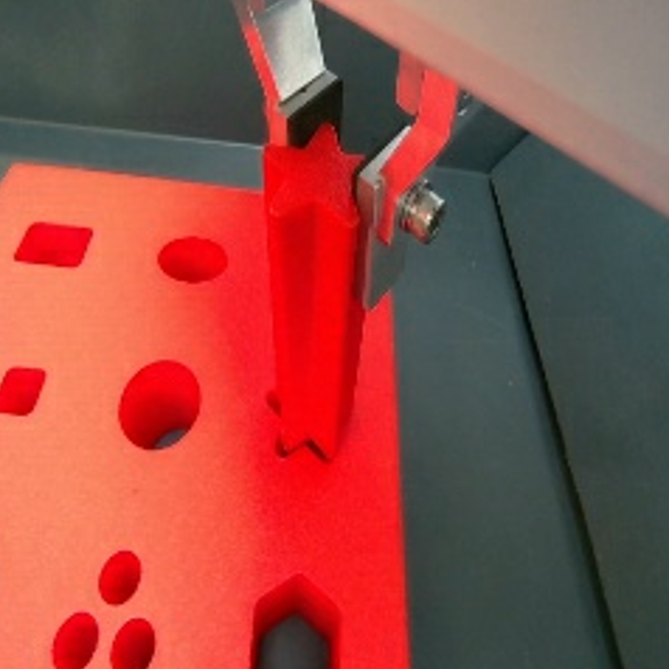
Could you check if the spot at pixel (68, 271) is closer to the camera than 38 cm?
yep

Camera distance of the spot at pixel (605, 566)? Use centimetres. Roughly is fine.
Around 23 cm.

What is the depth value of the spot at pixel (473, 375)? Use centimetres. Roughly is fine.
Close to 29 cm.

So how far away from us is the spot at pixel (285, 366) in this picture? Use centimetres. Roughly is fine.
The camera is 16 cm from the spot at pixel (285, 366).

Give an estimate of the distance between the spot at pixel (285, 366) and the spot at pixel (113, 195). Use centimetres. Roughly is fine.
It comes to 16 cm.

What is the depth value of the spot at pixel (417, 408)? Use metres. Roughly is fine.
The camera is 0.27 m from the spot at pixel (417, 408).

